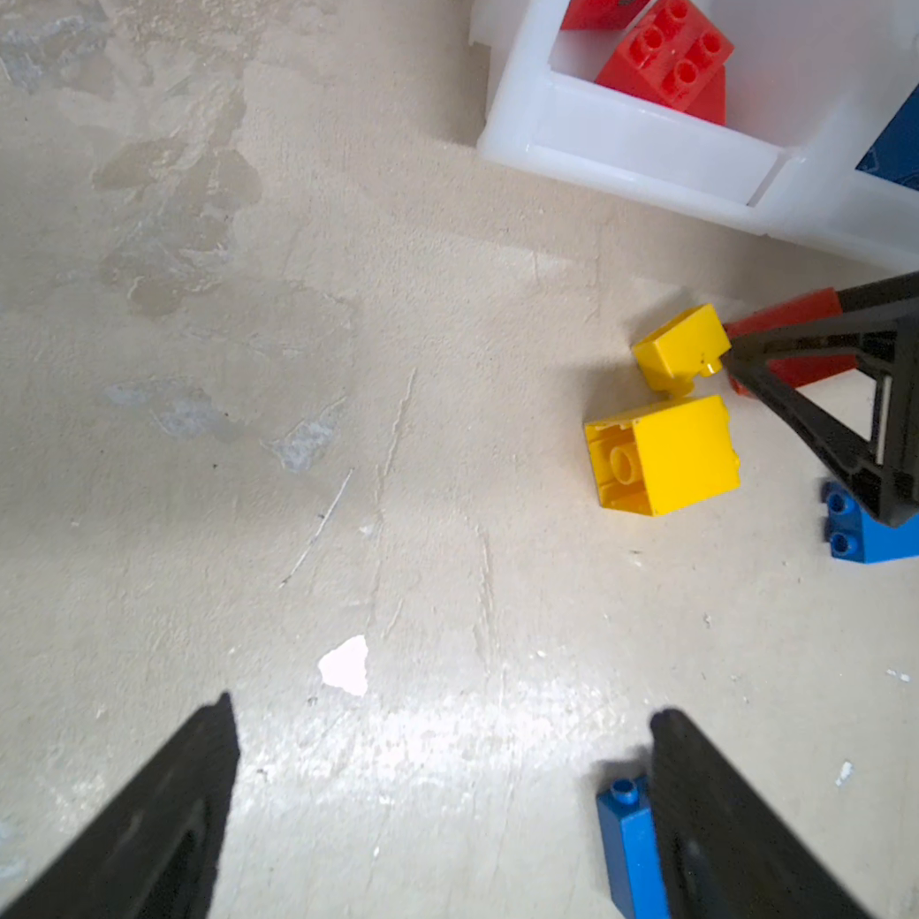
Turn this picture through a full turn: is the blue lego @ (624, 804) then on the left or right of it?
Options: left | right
right
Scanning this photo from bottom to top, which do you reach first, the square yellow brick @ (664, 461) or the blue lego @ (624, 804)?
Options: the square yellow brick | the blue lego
the blue lego
